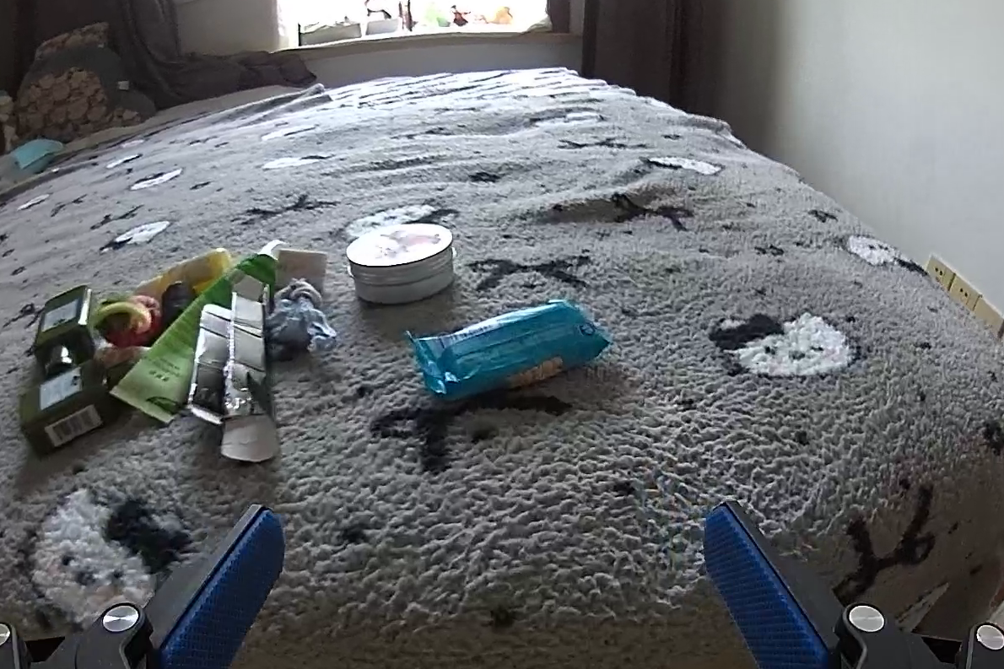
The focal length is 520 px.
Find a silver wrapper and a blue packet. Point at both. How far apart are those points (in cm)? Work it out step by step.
Silver wrapper: at (234, 361), depth ≈ 24.1 cm
Blue packet: at (508, 348), depth ≈ 24.0 cm
Difference in the image plane ≈ 13.7 cm
Depth difference = 24.1 − 24.0 = 0.1 cm
Total distance = √(difference in the image plane² + depth difference²) = √(13.7² + 0.1²) = 13.7 cm
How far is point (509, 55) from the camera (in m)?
1.545
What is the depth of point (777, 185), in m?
0.496
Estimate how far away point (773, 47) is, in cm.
119.7
